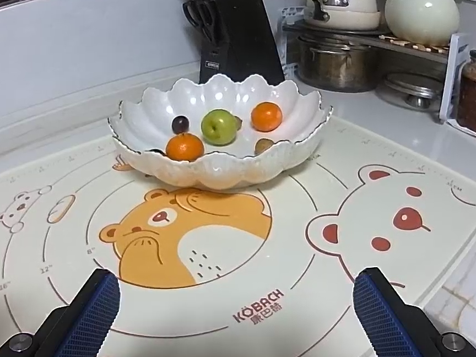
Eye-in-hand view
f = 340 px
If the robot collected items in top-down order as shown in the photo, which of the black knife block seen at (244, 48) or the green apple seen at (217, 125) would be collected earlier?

the black knife block

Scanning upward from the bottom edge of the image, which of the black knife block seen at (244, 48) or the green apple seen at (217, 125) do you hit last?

the black knife block

